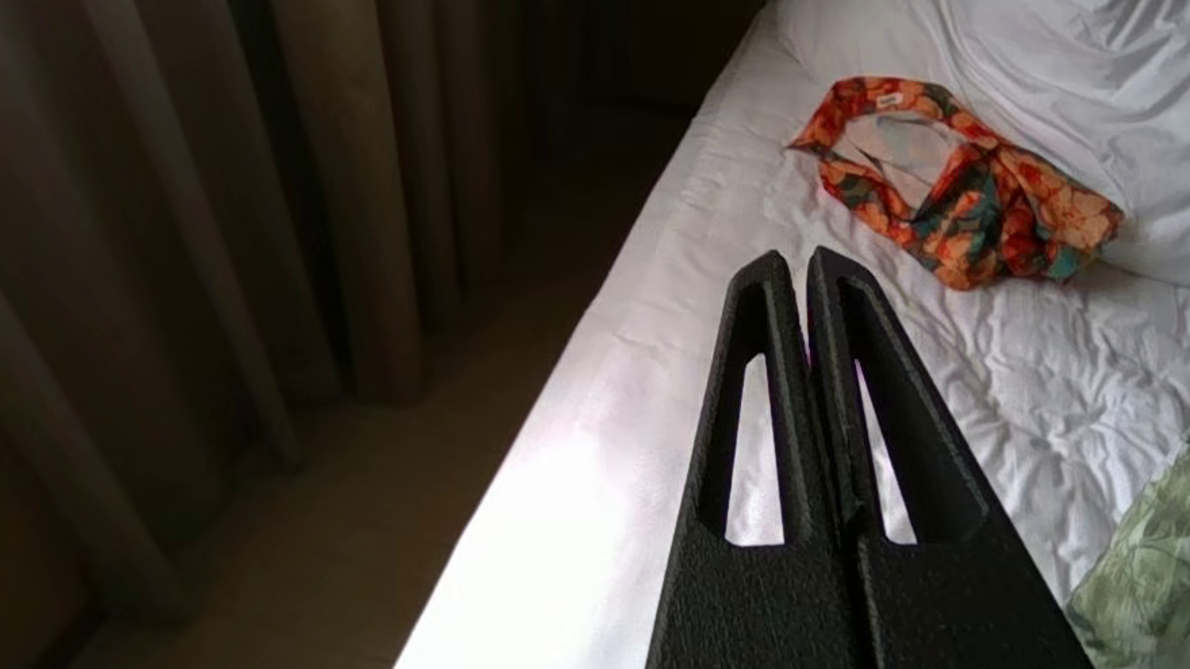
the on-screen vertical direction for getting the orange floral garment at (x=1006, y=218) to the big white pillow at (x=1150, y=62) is up
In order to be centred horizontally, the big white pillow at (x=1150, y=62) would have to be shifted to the left.
